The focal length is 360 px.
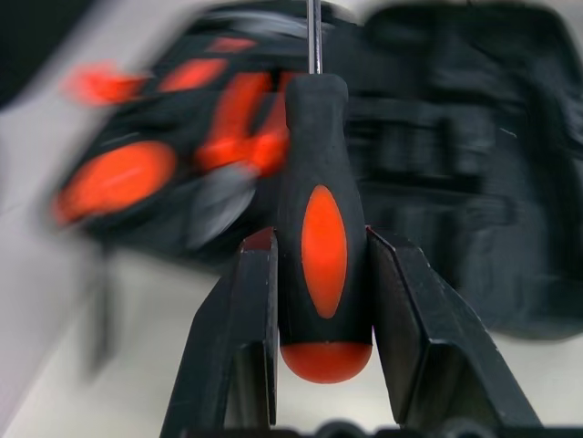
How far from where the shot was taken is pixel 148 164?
190 millimetres

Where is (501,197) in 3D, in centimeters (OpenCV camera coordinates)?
(9.8, -1.1, 16.7)

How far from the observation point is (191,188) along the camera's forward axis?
0.179 metres

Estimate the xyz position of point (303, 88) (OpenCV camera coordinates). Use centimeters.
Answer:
(0.4, -4.0, 10.7)

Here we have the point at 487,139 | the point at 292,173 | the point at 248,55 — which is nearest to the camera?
the point at 292,173

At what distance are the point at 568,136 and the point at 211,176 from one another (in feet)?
0.590

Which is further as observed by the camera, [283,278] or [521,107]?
[521,107]

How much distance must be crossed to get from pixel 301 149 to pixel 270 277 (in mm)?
42

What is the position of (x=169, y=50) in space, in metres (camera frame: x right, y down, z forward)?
(-0.085, -0.118, 0.248)

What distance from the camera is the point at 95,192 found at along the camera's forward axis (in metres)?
0.176

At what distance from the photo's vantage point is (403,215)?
0.166 meters

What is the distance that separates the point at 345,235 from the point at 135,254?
0.363ft

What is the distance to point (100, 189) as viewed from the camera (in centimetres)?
17.8

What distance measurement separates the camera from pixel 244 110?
0.666 ft

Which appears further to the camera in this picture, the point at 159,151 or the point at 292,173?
the point at 159,151

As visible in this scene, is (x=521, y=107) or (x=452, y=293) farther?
(x=521, y=107)

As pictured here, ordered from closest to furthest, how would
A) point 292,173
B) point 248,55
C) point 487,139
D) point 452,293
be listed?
point 452,293, point 292,173, point 487,139, point 248,55

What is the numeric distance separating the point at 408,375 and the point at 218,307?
0.116ft

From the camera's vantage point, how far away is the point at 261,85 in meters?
0.214

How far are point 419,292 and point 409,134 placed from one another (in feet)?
0.467

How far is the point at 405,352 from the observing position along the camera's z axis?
63 millimetres

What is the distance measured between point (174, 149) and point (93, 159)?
43mm

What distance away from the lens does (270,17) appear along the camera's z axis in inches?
10.23
